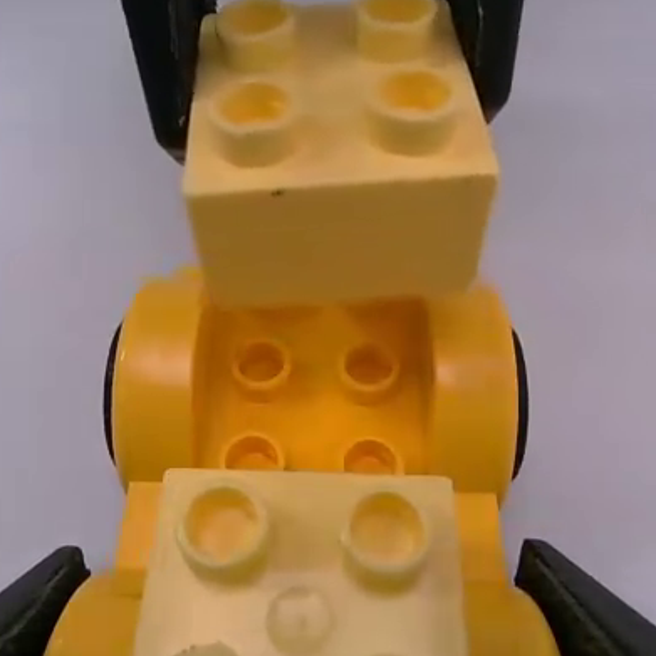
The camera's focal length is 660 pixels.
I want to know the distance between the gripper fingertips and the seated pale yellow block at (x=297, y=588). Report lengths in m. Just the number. 0.031
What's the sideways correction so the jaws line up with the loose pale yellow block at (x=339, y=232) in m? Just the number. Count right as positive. 0.004
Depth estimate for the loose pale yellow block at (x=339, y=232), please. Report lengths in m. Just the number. 0.071
